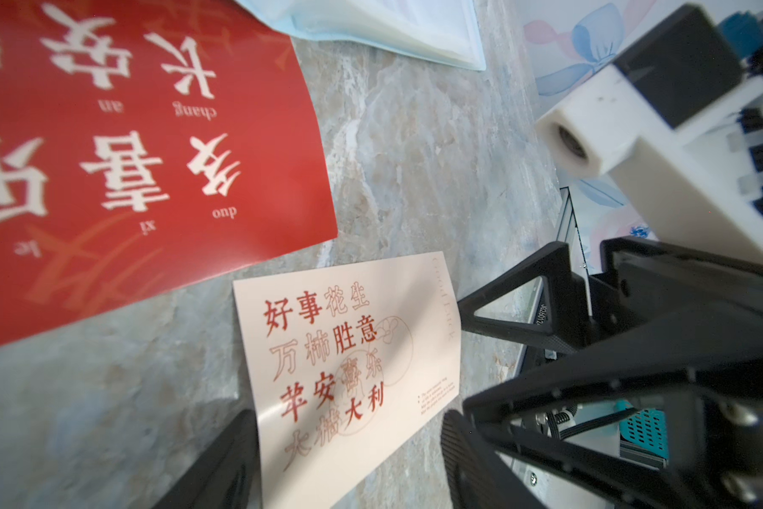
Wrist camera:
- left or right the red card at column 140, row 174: left
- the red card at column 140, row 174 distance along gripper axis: 2.1 cm
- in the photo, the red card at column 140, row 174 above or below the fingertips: above
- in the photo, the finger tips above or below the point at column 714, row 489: above
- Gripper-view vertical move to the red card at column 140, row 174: up
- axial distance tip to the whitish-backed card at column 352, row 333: 4.2 cm
